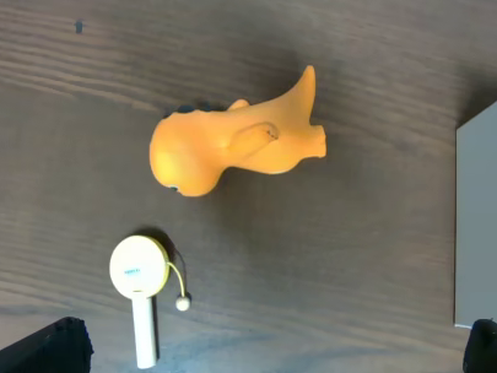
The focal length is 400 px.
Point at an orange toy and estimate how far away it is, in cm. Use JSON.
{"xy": [259, 138], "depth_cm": 28.8}
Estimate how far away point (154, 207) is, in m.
0.345
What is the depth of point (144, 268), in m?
0.313
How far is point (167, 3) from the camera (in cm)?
39.0
